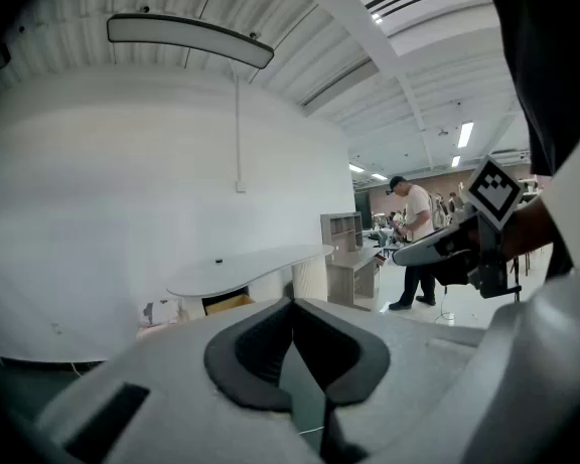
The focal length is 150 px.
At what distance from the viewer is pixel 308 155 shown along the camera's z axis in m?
1.877

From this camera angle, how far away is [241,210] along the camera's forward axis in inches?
49.74

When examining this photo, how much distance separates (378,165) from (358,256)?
4.930 meters

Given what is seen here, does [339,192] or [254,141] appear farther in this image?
[339,192]

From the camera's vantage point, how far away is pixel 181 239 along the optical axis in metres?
0.957

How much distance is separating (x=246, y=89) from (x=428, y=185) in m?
7.117

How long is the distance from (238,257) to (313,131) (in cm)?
204.3

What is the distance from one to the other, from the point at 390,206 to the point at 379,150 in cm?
250.7

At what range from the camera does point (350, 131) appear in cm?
281.1

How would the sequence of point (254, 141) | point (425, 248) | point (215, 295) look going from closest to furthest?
point (425, 248) → point (215, 295) → point (254, 141)

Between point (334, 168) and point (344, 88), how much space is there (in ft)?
3.901

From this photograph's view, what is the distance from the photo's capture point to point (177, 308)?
81.1 cm

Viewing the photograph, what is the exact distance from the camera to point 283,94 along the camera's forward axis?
5.311 ft

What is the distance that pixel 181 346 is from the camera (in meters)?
0.051

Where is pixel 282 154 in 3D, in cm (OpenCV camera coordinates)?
(-8.7, -87.2, 158.2)

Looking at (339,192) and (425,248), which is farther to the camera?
(339,192)

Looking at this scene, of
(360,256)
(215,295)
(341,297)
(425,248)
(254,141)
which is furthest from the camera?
(360,256)

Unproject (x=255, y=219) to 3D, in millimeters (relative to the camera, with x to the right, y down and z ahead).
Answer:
(-315, -109, 1352)

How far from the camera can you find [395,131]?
105.27 inches

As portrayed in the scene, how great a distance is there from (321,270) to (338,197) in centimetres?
147.8

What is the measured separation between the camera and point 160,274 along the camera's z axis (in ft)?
2.787

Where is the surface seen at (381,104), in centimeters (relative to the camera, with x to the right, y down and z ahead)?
(152.6, -213.3, 181.8)

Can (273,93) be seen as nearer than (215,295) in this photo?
No
